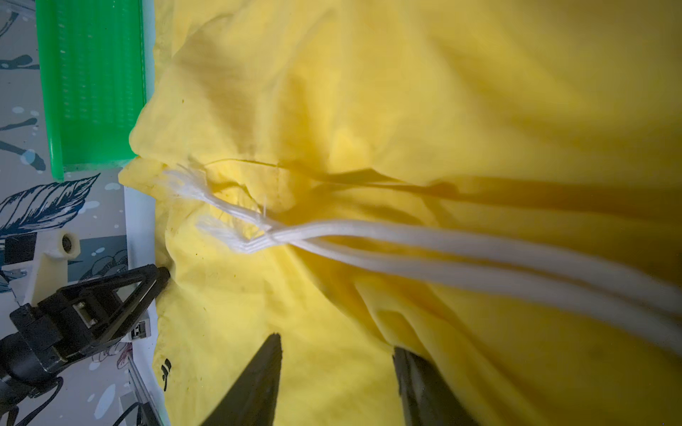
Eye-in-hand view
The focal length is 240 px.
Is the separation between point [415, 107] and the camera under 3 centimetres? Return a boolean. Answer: false
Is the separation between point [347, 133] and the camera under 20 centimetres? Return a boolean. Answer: true
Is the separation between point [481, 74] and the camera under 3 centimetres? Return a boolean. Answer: false
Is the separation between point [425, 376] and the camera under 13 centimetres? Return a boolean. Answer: true
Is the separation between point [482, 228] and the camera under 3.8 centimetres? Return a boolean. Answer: false
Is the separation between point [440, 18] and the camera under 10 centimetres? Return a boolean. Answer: true
